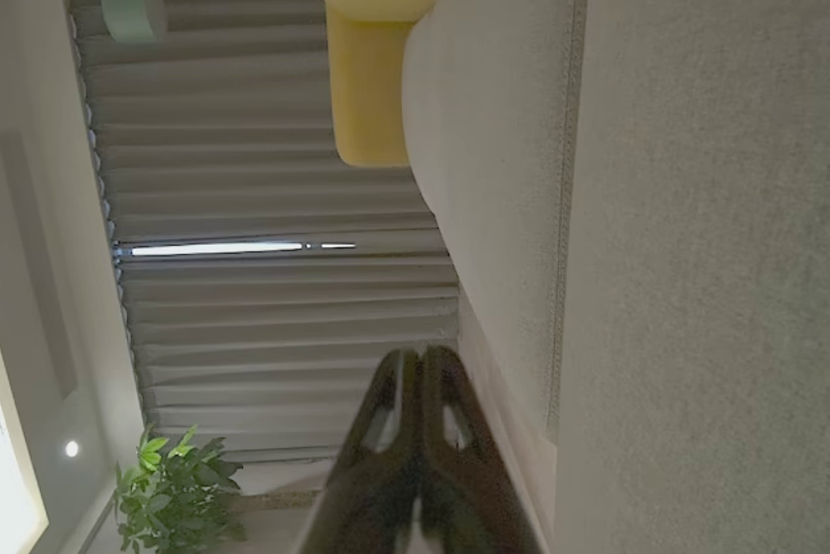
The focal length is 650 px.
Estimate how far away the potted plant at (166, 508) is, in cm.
320.7
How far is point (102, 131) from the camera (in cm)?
351.4
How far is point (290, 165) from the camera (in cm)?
363.2
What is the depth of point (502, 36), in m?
0.64
